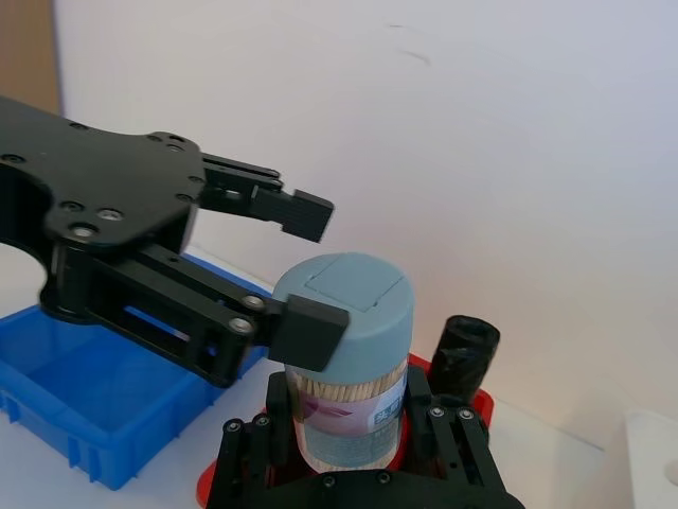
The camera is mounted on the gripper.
Query: From the camera's point of view, is the swab jar seen at [349, 350] more than 0.09 m away? Return a boolean.
Result: True
Query: does the camera sit more than 0.4 m from pixel [264, 369]
Return a boolean.
Result: True
Query: Which is further into the scene, pixel [626, 161] or pixel [368, 241]?
Result: Pixel [368, 241] is further away.
Query: What's the distance from my viewpoint to pixel [356, 85] in meters?
Result: Close to 0.475 m.
Query: Which has the larger depth value, pixel [657, 17] or pixel [106, 106]?
Result: Pixel [106, 106].
